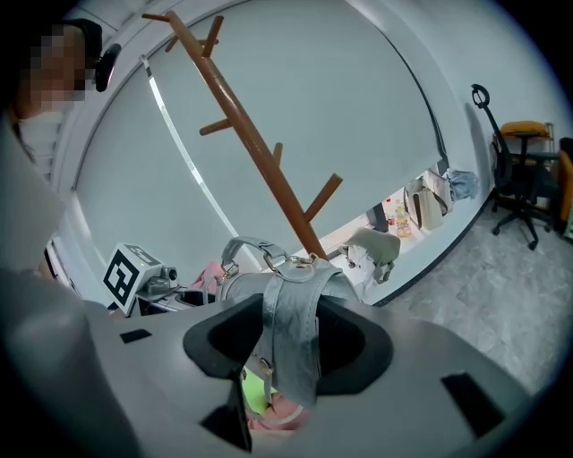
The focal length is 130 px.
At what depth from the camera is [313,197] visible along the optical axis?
2.310ft

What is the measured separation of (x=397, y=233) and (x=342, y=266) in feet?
1.32

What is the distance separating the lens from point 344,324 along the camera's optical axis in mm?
66

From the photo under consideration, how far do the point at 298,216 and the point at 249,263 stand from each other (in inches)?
26.51

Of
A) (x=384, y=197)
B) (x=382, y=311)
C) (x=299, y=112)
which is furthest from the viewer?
(x=384, y=197)

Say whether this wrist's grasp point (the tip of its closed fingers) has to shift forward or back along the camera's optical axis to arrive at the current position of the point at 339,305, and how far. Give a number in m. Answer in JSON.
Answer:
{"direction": "back", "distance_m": 0.026}

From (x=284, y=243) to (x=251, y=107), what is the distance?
2.490 ft

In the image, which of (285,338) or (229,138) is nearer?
(285,338)

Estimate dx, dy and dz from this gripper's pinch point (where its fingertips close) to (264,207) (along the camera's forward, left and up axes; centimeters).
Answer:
(60.0, 11.4, 16.1)

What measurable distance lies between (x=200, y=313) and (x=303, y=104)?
2.800 ft

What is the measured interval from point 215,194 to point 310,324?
0.75m

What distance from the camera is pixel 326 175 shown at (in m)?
0.67

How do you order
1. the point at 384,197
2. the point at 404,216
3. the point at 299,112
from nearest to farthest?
the point at 299,112 < the point at 404,216 < the point at 384,197

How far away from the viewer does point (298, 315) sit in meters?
0.09

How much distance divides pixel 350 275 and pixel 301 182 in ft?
1.92

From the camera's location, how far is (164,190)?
63.8cm

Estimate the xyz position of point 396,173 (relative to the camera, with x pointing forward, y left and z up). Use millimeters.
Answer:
(681, -682, 347)

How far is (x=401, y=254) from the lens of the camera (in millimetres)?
612

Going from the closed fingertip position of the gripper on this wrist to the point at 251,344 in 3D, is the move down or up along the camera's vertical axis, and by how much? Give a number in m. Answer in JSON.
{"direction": "down", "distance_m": 0.036}

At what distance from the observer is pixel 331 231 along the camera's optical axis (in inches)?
30.32

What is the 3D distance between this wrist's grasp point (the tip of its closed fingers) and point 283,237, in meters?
0.66

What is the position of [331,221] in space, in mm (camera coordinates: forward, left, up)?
(752, -253, 40)

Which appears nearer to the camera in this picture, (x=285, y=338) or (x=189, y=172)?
(x=285, y=338)

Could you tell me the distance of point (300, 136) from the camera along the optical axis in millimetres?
605

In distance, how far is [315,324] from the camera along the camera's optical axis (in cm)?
9.2

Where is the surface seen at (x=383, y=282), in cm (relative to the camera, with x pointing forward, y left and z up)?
(57.8, -48.9, -27.5)

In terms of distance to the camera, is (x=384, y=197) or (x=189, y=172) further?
(x=384, y=197)
